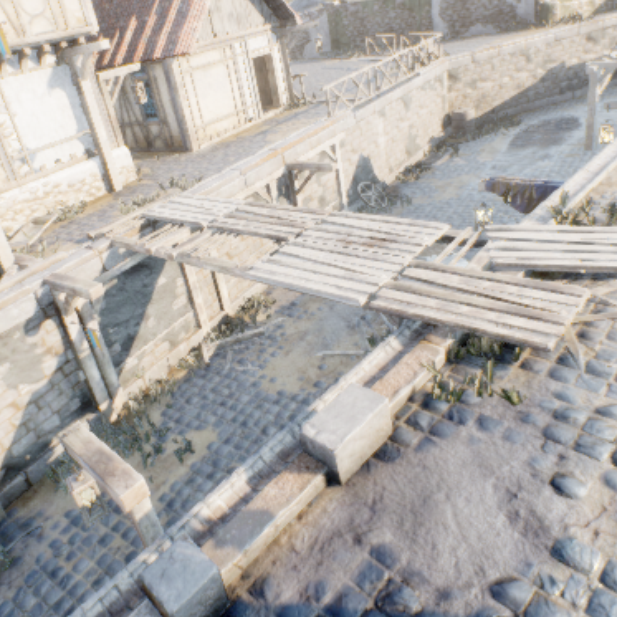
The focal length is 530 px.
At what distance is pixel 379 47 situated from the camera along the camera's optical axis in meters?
31.4

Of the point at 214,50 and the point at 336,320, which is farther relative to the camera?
the point at 214,50

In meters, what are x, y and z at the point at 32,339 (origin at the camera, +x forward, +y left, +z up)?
(9.17, 4.96, -0.54)

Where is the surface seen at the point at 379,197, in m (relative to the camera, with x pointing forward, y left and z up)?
(19.05, -2.50, 4.08)

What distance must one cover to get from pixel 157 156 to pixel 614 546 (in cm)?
1497

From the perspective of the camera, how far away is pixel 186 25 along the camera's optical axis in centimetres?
1455

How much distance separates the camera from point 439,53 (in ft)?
75.5

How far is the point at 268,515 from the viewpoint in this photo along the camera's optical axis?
4.31m

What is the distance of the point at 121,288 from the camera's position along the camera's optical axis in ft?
34.8

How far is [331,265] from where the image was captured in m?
7.50

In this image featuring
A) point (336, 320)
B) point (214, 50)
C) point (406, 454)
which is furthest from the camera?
point (214, 50)

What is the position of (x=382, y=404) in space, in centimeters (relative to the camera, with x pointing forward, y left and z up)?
(482, -62, -80)

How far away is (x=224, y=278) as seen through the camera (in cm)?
1308

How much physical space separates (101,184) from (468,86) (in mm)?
18281

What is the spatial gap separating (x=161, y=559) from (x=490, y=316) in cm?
398

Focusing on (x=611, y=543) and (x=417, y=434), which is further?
(x=417, y=434)

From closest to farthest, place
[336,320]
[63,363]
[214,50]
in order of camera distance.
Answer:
[63,363], [336,320], [214,50]

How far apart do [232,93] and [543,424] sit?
51.2ft

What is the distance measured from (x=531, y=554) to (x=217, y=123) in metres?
15.8

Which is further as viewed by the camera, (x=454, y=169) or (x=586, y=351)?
(x=454, y=169)

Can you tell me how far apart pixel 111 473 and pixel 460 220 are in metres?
13.9

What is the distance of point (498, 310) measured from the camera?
5993mm

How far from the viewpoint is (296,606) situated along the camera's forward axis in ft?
12.7
